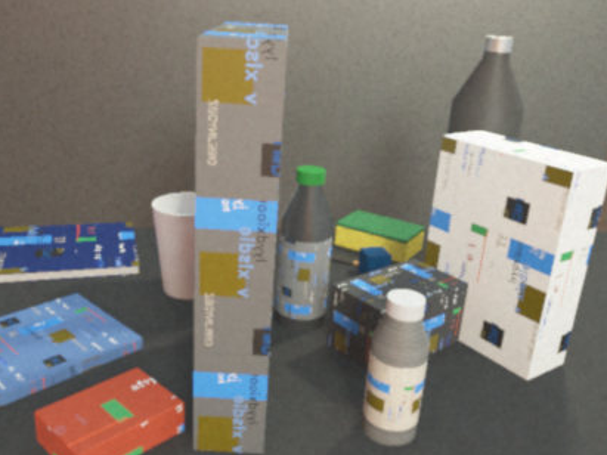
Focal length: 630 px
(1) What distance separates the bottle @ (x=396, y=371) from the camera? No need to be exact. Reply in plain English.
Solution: Relative to the camera, the bottle @ (x=396, y=371) sits at a depth of 50 cm.
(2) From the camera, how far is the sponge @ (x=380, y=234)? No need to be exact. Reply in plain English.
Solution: The sponge @ (x=380, y=234) appears at a camera distance of 89 cm.
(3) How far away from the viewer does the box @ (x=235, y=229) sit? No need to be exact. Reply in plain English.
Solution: The box @ (x=235, y=229) appears at a camera distance of 44 cm.
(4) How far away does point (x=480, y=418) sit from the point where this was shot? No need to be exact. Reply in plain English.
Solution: The range from the camera to point (x=480, y=418) is 57 cm.
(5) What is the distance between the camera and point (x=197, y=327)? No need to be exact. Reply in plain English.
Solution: In camera coordinates, point (x=197, y=327) has a depth of 46 cm.
